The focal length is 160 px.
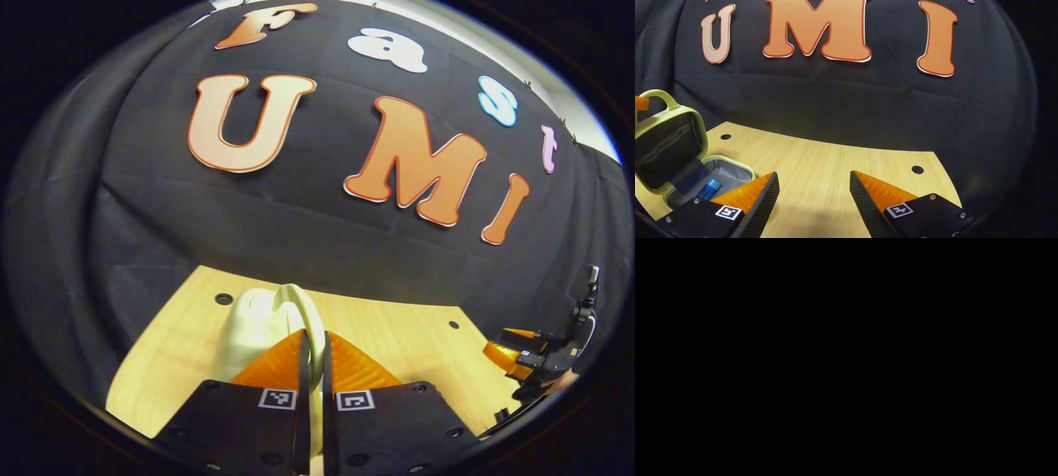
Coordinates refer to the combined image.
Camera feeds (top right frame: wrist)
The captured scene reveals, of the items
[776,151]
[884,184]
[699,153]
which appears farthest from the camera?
[776,151]

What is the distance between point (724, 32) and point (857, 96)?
59.7 centimetres

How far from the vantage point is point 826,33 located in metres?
0.377

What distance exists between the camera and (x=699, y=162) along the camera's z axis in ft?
0.868

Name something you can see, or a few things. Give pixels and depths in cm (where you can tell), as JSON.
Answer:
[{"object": "wooden table", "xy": [819, 157], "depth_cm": 53.3}, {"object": "small pale-yellow suitcase", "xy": [648, 123]}, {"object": "handle", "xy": [665, 98]}, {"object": "blue skin care bottle", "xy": [709, 188], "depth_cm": 24.8}]

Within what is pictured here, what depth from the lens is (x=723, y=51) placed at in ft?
1.304

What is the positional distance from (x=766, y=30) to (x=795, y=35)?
0.384 ft

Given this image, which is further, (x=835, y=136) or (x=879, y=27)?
(x=835, y=136)

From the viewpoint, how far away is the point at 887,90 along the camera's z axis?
1.529ft

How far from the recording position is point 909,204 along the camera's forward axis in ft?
0.265

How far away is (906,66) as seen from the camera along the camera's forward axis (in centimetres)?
41.7

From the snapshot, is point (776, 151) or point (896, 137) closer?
point (776, 151)

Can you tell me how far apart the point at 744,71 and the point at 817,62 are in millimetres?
291

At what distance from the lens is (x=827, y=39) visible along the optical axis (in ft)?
1.263

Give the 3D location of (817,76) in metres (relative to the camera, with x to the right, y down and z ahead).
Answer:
(-0.087, -0.153, 0.455)

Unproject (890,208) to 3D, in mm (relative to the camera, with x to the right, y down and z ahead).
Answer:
(33, 65, 81)

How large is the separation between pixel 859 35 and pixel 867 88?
182 mm

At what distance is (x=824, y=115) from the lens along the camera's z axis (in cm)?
53.8
